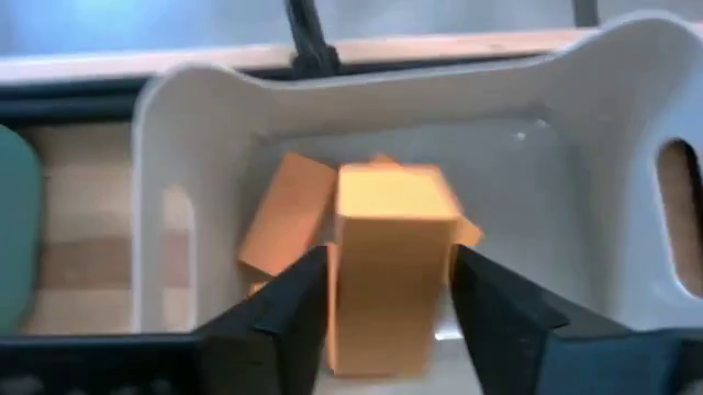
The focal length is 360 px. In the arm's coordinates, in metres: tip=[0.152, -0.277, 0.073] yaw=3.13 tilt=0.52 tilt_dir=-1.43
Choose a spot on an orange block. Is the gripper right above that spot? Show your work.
Orange block: pixel (391, 263)
Spot straight below the gripper: (392, 259)
Error right in the image ~ 0.000 m
Error up in the image ~ -0.001 m
Image right, in the arm's axes = (cos(yaw), sin(yaw)) = (cos(3.13), sin(3.13)) = (-1.000, 0.012)
Image up, in the arm's axes = (-sin(yaw), cos(yaw)) = (-0.012, -1.000)
Move = error right * image right + error up * image up = 0.000 * (-1.000, 0.012) + (-0.001) * (-0.012, -1.000) = (0.000, 0.001) m
Target = tip + move = (0.152, -0.277) + (0.000, 0.001) = (0.152, -0.276) m
Length of the move = sqrt(0.000**2 + 0.001**2) = 0.001 m
Lined up (within 0.02 m)? 0.001 < 0.02, so yes
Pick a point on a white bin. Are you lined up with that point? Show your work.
White bin: pixel (220, 99)
Spot straight below the gripper: (392, 259)
Error right in the image ~ -0.071 m
Error up in the image ~ 0.065 m
Image right, in the arm's axes = (cos(yaw), sin(yaw)) = (cos(3.13), sin(3.13)) = (-1.000, 0.012)
Image up, in the arm's axes = (-sin(yaw), cos(yaw)) = (-0.012, -1.000)
Move = error right * image right + error up * image up = -0.071 * (-1.000, 0.012) + 0.065 * (-0.012, -1.000) = (0.070, -0.066) m
Target = tip + move = (0.152, -0.277) + (0.070, -0.066) = (0.222, -0.343) m
Length of the move = sqrt(0.070**2 + (-0.066)**2) = 0.096 m
Lined up (within 0.02 m)? 0.096 >= 0.02, so no
